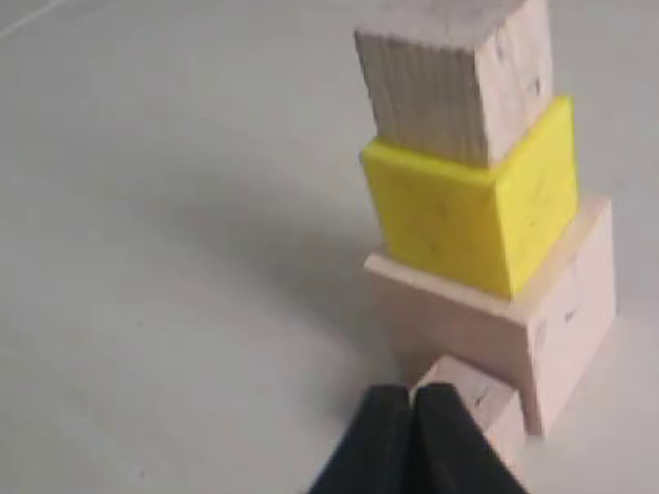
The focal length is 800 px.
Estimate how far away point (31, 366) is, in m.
0.460
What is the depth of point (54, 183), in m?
0.603
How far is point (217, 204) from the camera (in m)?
0.542
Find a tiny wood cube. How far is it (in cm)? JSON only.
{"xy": [457, 56], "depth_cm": 25.8}
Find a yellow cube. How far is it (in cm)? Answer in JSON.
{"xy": [475, 227], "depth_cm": 29.7}
